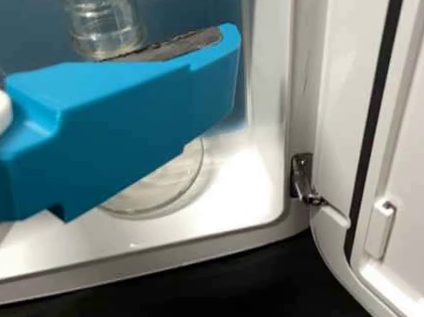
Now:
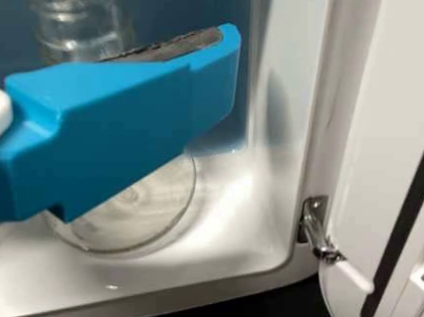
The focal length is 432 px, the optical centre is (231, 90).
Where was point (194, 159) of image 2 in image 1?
[202, 139]
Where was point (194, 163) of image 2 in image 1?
[202, 142]
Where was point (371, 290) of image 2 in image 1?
[349, 225]
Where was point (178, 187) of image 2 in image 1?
[189, 161]
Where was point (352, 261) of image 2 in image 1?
[333, 204]
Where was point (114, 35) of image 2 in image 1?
[130, 29]
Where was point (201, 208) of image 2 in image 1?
[209, 177]
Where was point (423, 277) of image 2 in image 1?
[384, 205]
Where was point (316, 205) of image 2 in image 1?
[302, 162]
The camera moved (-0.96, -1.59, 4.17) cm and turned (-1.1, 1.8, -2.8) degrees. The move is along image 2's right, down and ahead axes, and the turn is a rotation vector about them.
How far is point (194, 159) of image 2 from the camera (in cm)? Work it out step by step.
In image 1: (202, 139)
Lens distortion: small
Corrected for the turn = (202, 139) rotated by (1.1, -1.8, 2.8) degrees = (186, 129)
Parallax in y = 129 - 159 = -30 px
Pixels from centre = 129 - 90 = 39 px
Depth = (focal length * move down - pixels from centre * move ahead) / parallax = (432 * (-1.59) - 39 * 4.17) / (-30) = (-686.88 - 162.63) / (-30) = -849.51 / (-30) = 28.3 cm
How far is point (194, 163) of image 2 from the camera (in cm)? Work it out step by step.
In image 1: (202, 142)
Lens distortion: small
Corrected for the turn = (202, 142) rotated by (1.1, -1.8, 2.8) degrees = (186, 132)
Parallax in y = 132 - 163 = -31 px
Pixels from centre = 132 - 90 = 42 px
Depth = (focal length * move down - pixels from centre * move ahead) / parallax = (432 * (-1.59) - 42 * 4.17) / (-31) = (-686.88 - 175.14) / (-31) = -862.02 / (-31) = 27.8 cm
